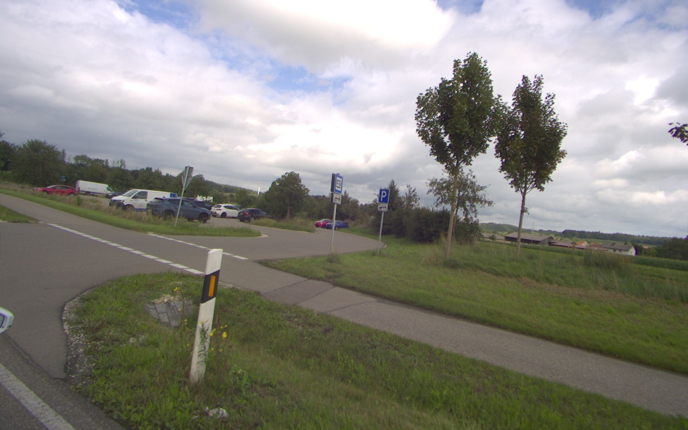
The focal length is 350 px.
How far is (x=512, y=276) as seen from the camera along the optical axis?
36.1ft

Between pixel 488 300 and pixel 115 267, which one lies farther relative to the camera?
pixel 488 300

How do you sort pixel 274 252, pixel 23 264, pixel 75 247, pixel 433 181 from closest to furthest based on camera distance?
pixel 23 264 → pixel 75 247 → pixel 274 252 → pixel 433 181

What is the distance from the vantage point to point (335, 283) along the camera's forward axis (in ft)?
30.4

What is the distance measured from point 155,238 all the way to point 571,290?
13984mm

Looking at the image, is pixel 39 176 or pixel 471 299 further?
pixel 39 176

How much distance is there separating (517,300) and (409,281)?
8.76 feet

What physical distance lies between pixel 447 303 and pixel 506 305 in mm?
1450

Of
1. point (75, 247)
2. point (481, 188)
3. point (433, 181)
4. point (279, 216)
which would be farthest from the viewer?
point (279, 216)

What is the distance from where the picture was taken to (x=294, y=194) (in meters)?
34.3

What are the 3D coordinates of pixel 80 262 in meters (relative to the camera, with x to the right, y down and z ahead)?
(-5.52, 0.77, 7.35)

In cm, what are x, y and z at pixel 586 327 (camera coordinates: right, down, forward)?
(492, 203, 721)

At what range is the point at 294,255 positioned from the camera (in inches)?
523

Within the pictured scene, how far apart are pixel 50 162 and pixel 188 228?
62.0m

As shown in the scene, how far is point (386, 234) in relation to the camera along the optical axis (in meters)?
38.9

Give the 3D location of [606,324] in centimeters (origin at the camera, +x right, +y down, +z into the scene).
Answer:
(547, 200, 740)

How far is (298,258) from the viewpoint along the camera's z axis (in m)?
12.4

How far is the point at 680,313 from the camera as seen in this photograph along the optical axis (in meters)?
8.23

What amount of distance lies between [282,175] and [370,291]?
3365cm

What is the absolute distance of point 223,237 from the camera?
17107mm

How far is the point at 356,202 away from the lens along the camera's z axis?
57381 millimetres

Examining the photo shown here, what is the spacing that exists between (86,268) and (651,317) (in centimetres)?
1204

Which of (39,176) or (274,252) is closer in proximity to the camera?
(274,252)
